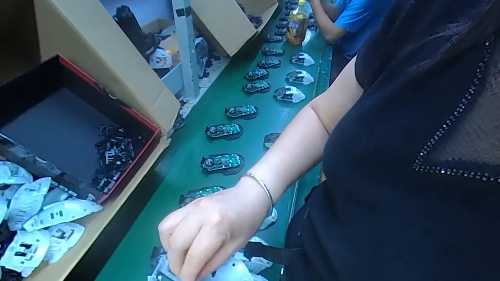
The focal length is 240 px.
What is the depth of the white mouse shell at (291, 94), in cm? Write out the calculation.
Opposite edges: (274, 91), (305, 97)
True size: about 12.0 cm
Size in the image = sqrt((305 - 274)^2 + (97 - 91)^2) = 32 px
Depth = focal length * true size / size in the image = 240 * 12.0 / 32 = 90.0 cm
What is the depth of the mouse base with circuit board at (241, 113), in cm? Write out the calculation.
Opposite edges: (224, 112), (258, 112)
True size: about 11.6 cm
Size in the image = 258 - 224 = 34 px
Depth = focal length * true size / size in the image = 240 * 11.6 / 34 = 81.9 cm
